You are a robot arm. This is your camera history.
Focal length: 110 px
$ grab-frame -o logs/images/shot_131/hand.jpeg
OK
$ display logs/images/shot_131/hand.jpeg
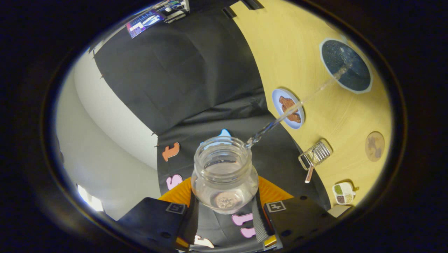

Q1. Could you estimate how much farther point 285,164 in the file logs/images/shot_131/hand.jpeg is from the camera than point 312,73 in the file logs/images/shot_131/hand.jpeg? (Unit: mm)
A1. 409 millimetres

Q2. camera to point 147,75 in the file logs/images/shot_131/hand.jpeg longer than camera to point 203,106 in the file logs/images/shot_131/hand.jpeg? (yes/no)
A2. No

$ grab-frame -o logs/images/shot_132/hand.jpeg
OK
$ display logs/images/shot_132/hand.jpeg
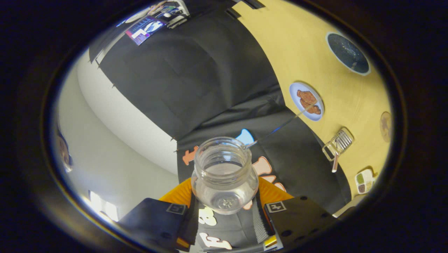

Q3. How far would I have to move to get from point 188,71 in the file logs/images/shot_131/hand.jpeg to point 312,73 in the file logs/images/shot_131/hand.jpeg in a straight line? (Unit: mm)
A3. 901 millimetres

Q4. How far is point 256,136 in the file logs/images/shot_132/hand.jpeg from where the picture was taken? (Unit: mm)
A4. 853 millimetres

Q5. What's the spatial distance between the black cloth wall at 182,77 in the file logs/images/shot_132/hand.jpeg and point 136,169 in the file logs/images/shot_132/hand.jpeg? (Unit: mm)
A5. 1999 millimetres

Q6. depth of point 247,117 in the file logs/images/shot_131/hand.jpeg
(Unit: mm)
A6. 931 millimetres

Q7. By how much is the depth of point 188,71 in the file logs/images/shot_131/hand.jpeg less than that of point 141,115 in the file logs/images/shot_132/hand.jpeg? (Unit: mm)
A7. 334 millimetres

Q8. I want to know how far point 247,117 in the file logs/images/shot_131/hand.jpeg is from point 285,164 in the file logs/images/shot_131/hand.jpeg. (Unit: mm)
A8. 522 millimetres

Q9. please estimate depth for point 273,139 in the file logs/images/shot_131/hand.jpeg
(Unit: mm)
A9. 726 millimetres

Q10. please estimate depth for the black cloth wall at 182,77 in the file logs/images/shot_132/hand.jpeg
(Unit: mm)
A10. 810 millimetres

